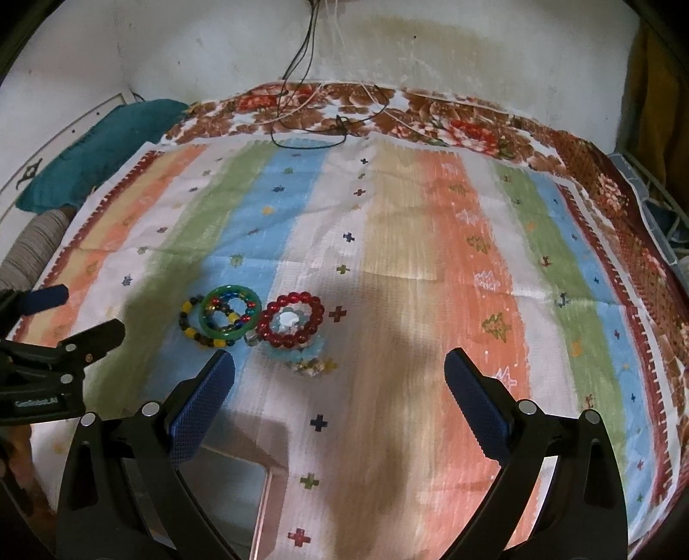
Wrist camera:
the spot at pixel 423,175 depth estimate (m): 0.46
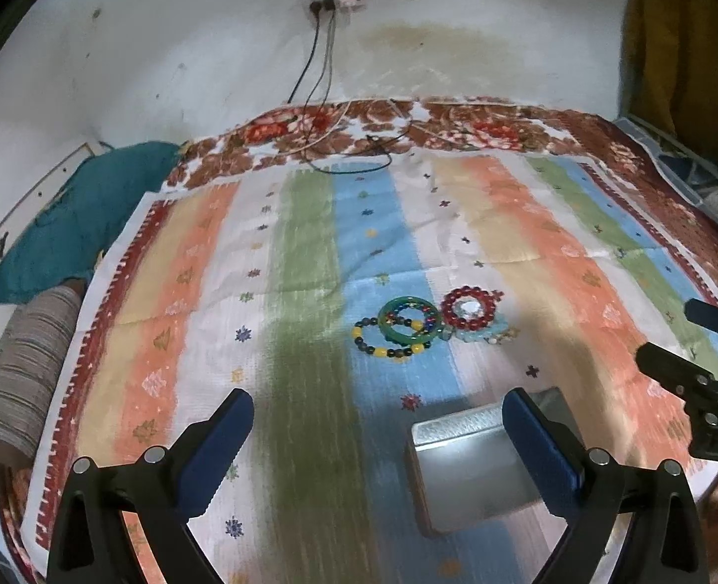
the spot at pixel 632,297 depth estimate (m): 0.34
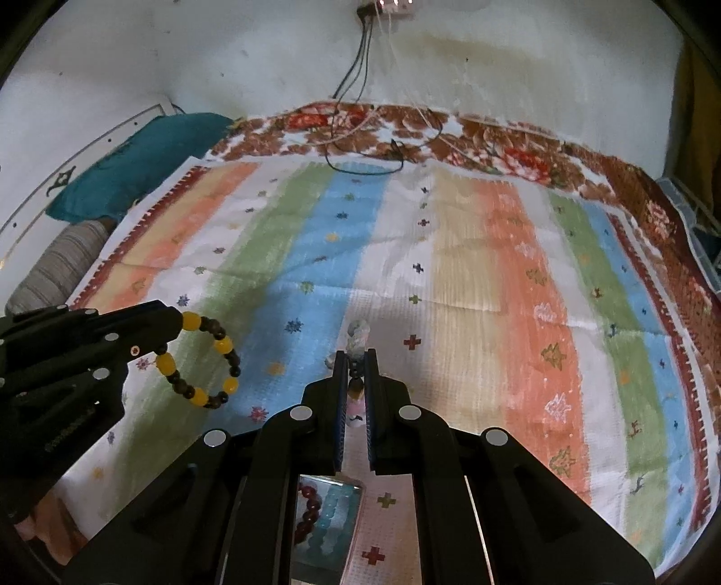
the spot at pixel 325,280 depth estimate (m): 0.36
